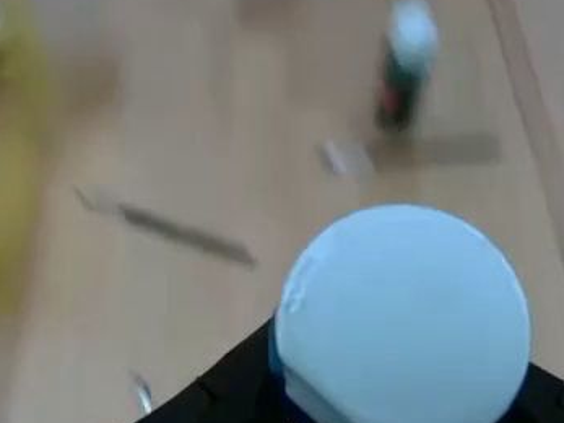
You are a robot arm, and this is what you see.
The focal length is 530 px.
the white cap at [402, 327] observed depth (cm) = 5.1
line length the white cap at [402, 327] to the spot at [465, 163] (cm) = 38.4
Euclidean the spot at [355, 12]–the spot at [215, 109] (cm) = 16.6
